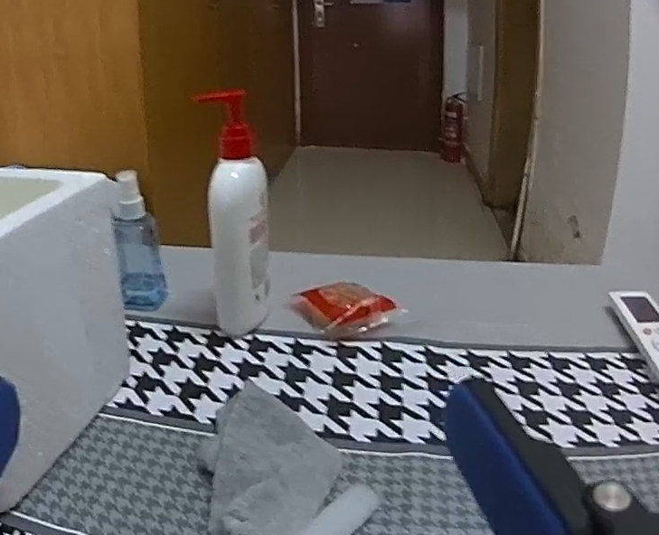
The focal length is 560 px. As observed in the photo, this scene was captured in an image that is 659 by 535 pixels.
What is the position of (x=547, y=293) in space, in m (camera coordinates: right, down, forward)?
(0.223, 0.029, 0.535)

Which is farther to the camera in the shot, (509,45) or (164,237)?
(509,45)

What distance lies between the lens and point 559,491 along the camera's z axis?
0.079 m

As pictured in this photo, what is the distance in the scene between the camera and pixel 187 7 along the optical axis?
165.0cm

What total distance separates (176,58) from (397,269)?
52.98 inches

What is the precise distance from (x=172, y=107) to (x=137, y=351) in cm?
135.0

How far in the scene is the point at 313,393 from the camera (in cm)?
40.0

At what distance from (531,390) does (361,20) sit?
11.877 feet

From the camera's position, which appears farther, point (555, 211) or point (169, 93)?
point (555, 211)

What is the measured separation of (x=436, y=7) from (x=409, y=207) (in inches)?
62.18

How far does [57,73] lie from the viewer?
138.9cm

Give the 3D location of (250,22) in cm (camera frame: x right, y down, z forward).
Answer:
(-35.1, -117.9, 246.6)

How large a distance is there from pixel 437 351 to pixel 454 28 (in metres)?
3.586

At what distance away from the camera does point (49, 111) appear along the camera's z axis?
1446mm

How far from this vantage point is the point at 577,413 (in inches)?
14.71

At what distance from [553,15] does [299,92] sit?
2.400 meters

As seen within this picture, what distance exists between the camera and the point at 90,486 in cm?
30.0

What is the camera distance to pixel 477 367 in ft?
1.403

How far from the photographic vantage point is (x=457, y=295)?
0.532 meters

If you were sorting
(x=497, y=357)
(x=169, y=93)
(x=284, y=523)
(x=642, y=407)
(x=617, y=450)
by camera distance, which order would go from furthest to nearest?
(x=169, y=93), (x=497, y=357), (x=642, y=407), (x=617, y=450), (x=284, y=523)

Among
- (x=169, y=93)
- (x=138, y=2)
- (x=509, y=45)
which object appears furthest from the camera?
(x=509, y=45)

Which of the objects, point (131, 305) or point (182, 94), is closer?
point (131, 305)

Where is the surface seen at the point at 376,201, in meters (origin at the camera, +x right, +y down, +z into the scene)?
(0.256, -0.352, 2.962)
